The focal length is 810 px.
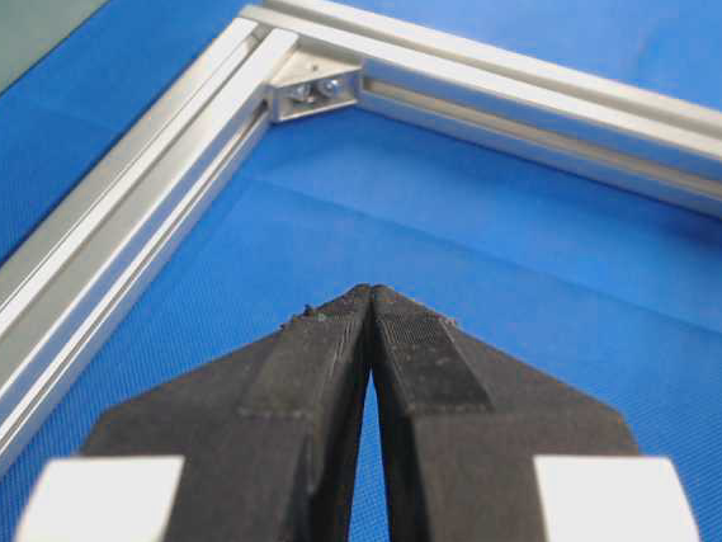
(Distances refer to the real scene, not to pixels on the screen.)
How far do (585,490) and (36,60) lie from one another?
1.180ft

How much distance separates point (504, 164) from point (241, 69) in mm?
115

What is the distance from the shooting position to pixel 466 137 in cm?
33.6

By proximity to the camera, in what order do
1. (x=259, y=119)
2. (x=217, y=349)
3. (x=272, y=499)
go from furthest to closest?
1. (x=259, y=119)
2. (x=217, y=349)
3. (x=272, y=499)

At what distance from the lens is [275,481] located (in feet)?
0.222

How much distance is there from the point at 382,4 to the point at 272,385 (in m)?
0.354

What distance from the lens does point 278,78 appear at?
334mm

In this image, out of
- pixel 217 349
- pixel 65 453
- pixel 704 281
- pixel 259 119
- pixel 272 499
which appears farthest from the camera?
pixel 259 119

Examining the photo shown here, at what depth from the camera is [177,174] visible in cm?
29.0

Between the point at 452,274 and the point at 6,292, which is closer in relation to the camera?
the point at 6,292

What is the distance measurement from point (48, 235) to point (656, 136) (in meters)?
0.219

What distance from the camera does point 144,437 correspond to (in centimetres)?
7.4

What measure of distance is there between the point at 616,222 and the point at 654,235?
0.049ft

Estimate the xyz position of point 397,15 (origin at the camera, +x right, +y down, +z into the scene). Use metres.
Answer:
(0.018, -0.127, 0.402)

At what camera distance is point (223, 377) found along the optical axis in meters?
0.090

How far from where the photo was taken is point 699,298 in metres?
0.288

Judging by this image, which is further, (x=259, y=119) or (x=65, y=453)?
(x=259, y=119)

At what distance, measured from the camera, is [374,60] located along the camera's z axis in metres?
0.331

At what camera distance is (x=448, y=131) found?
33.7 cm

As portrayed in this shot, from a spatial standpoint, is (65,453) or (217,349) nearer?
(65,453)

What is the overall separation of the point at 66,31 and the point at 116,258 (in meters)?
0.169

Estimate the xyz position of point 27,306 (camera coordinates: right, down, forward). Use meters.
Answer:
(-0.104, 0.011, 0.252)

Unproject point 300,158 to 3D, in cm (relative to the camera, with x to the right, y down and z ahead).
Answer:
(-2.5, -4.6, 32.8)
